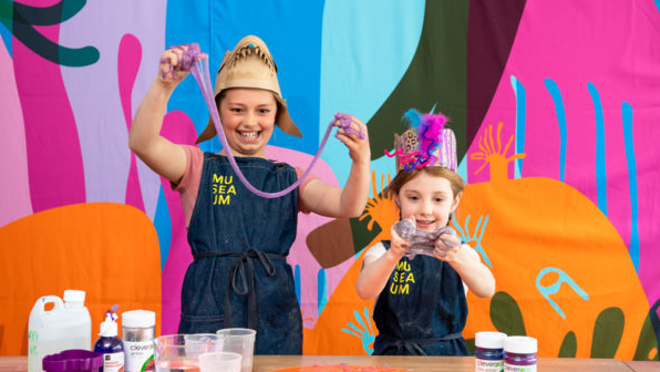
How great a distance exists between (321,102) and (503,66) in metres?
0.86

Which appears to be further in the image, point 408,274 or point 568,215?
point 568,215

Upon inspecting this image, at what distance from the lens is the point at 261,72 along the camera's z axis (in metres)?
1.99

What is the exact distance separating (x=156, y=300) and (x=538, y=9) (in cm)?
222

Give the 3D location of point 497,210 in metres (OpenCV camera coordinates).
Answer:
(0.77, 0.11, 2.78)

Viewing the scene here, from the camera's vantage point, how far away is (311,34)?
2.82m

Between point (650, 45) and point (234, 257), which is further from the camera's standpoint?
point (650, 45)

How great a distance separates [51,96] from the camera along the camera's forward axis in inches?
112

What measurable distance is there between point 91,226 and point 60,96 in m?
0.62

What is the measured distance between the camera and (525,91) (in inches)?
110

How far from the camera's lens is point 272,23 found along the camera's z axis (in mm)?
2815

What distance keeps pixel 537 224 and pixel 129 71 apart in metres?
2.03

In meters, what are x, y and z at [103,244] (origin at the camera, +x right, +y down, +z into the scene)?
(-1.04, 0.27, 2.81)

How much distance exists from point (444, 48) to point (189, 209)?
4.82 ft

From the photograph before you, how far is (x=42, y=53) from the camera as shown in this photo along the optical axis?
2.84 meters

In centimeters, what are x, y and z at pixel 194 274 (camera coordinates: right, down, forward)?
(-43, 28, 193)

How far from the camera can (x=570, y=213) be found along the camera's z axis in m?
2.79

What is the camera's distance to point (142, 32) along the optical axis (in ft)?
9.30

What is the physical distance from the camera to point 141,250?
2807mm

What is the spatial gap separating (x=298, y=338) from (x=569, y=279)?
1.45 meters
